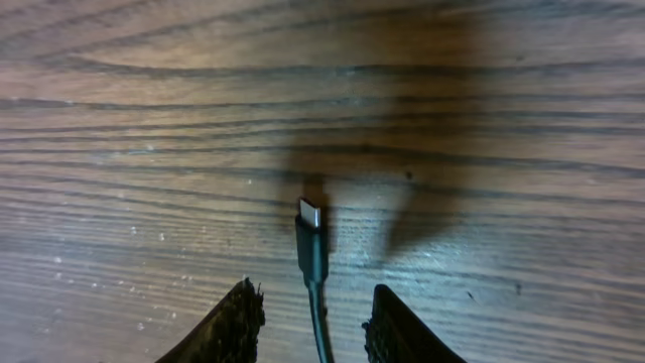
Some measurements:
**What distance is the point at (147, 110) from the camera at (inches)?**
About 4 inches.

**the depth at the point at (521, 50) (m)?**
About 0.07 metres.

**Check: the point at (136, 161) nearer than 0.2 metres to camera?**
Yep.

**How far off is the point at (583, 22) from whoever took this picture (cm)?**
About 7 centimetres.

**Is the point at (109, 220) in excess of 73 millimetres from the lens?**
Yep.

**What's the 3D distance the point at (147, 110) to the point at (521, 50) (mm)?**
About 106 millimetres.

